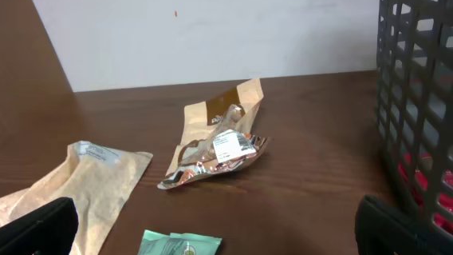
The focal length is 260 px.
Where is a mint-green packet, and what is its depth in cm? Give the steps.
Position in the image: (177, 249)
Edges: (139, 247), (218, 247)
Size in the image = 218 - 139 = 79 px
Real size ≈ 7.6 cm
Distance from the camera = focal length * real size / size in the image = 260 * 7.6 / 79 = 25.0 cm
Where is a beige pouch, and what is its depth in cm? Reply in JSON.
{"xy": [96, 177], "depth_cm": 34.8}
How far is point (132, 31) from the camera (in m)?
0.616
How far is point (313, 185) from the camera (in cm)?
31.6
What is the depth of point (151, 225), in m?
0.307
